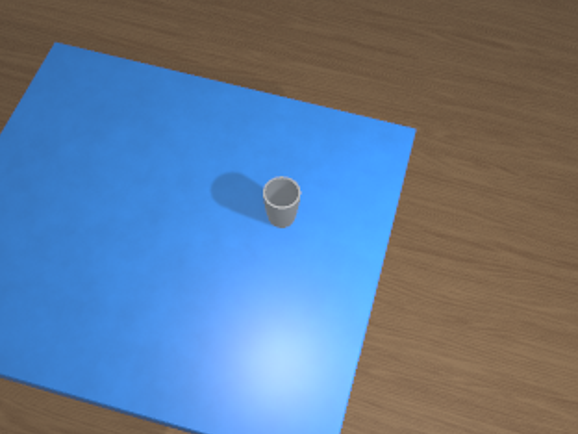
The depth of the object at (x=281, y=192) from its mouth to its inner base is 7.8 centimeters.
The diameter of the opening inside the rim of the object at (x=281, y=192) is 5.7 centimeters.
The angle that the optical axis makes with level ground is 60 degrees.
